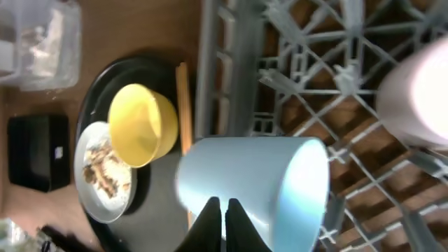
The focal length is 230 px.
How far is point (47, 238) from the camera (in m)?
0.557
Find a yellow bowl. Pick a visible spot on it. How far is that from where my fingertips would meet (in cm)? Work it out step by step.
Where the fingertips would meet: pixel (221, 208), depth ~ 9.5 cm
Yellow bowl: pixel (142, 120), depth ~ 37.9 cm
Ahead = object depth - fingertip depth = 37.9 - 9.5 = 28.4 cm
Right of the fingertips ~ -13.3 cm
Down from the fingertips ~ -4.4 cm
Total distance = sqrt(ahead**2 + right**2 + down**2) = sqrt(28.4**2 + (-13.3)**2 + (-4.4)**2) = 31.7 cm
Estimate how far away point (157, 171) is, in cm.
36.5
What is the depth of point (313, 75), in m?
0.229
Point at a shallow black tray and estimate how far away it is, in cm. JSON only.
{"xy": [150, 229], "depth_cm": 37.5}
